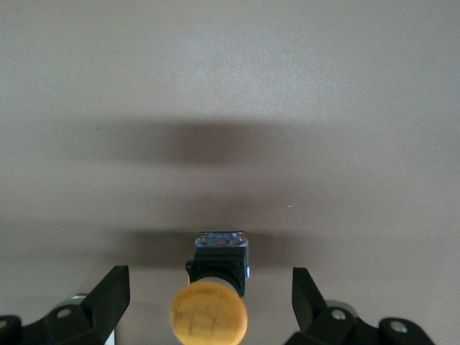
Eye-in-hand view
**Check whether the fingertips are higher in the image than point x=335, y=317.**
yes

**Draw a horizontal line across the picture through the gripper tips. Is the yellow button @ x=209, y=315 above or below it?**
below

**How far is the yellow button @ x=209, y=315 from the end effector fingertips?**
3.4 cm

